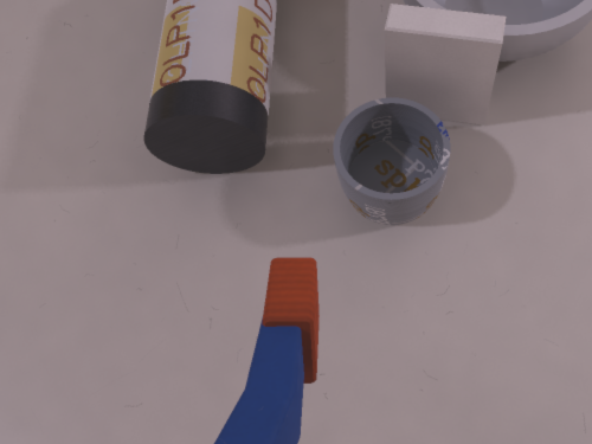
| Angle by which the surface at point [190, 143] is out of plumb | 0° |
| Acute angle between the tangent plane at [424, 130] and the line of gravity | 3° |
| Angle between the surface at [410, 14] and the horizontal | 0° |
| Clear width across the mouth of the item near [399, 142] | 38 mm |
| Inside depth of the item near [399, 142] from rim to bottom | 25 mm |
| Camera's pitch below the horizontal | 66° |
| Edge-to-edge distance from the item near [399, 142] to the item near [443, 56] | 11 mm |
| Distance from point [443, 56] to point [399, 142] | 45 mm |
